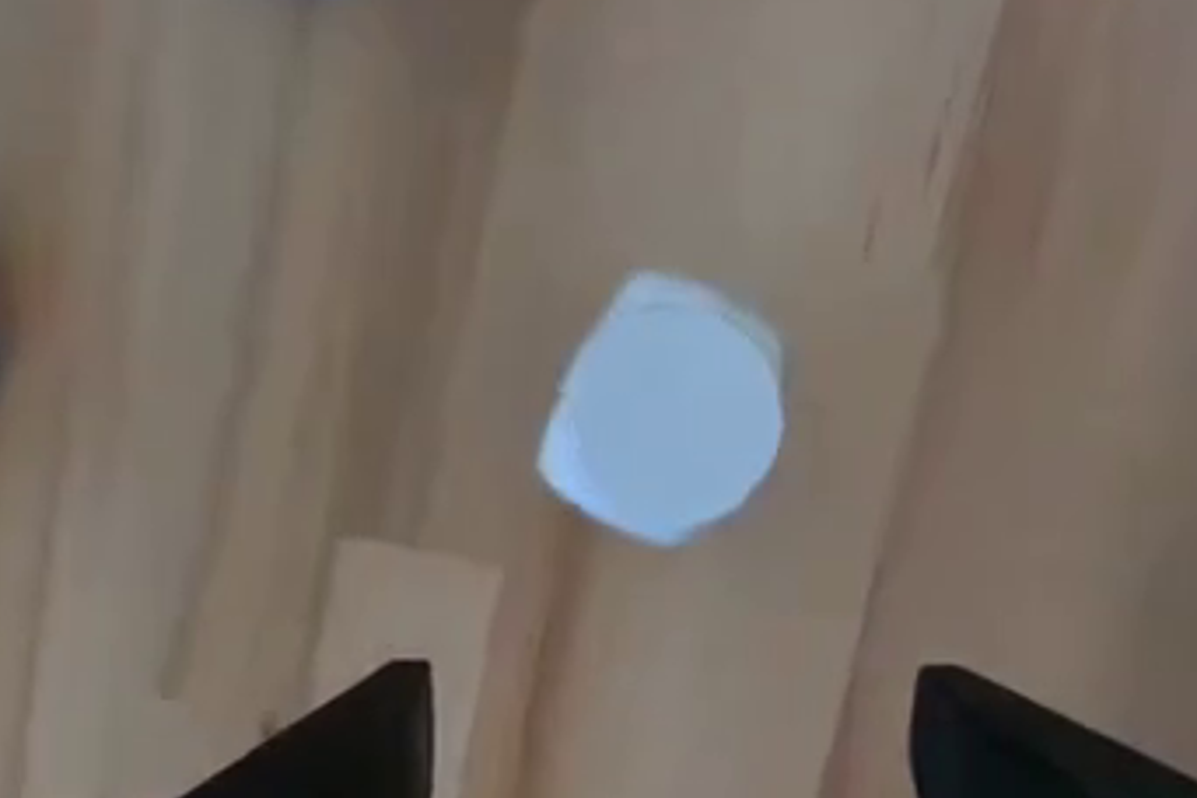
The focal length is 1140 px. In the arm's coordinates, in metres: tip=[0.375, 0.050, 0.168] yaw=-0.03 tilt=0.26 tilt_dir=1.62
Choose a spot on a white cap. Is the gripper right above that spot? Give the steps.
White cap: pixel (663, 442)
Where the gripper would land: (647, 544)
Gap right in the image ~ 0.000 m
Gap up in the image ~ 0.026 m
Image right, in the arm's axes = (cos(yaw), sin(yaw)) = (cos(-0.03), sin(-0.03)) = (1.000, -0.030)
Image up, in the arm's axes = (-sin(yaw), cos(yaw)) = (0.030, 1.000)
Move = gap right * image right + gap up * image up = 0.000 * (1.000, -0.030) + 0.026 * (0.030, 1.000) = (0.001, 0.026) m
New position = tip + move = (0.375, 0.050) + (0.001, 0.026) = (0.376, 0.076) m
Distance to move = sqrt(0.001**2 + 0.026**2) = 0.026 m
Lined up (within 0.02 m)? 0.026 >= 0.02, so no
